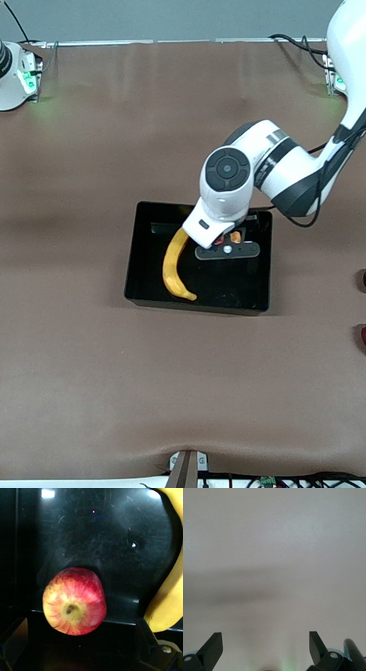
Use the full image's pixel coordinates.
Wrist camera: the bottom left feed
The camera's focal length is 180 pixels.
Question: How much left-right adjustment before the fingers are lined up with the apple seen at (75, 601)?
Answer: Left by 0.8 cm.

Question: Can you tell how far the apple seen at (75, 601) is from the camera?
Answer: 18.4 cm.

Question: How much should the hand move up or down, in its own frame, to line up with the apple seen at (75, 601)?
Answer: Up by 1.9 cm.

